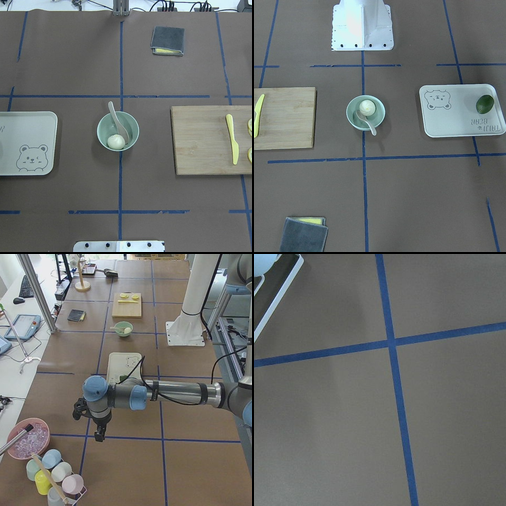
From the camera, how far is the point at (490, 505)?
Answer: ~354 millimetres
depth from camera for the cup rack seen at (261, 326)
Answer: ~338 millimetres
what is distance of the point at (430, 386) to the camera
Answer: ~349 millimetres
